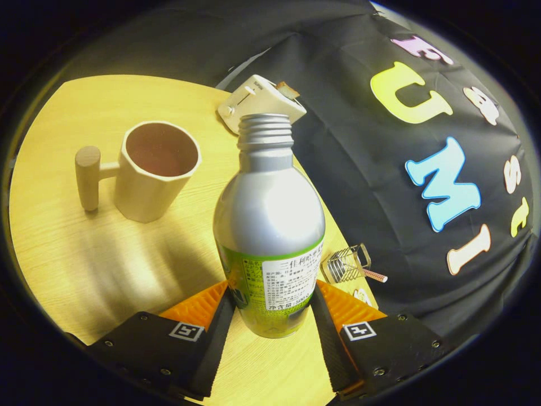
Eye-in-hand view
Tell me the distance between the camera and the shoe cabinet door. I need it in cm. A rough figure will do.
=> This photo doesn't show any shoe cabinet door.
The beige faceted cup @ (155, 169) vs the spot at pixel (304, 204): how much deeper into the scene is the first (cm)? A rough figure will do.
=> 13cm
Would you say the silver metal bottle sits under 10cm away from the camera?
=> Yes
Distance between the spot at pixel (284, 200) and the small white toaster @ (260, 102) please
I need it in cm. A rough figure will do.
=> 40cm
